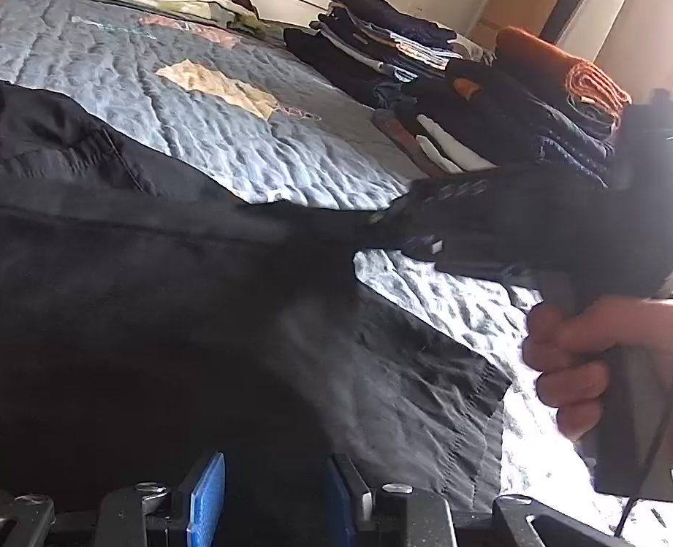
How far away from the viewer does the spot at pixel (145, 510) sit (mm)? roughly 87 mm
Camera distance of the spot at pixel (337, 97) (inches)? roughly 43 in
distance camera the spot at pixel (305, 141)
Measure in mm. roughly 712 mm
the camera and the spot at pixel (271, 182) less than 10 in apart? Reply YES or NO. NO
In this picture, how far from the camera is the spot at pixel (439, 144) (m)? roughly 0.89 m
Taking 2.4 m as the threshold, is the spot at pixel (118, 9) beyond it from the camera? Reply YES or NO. NO
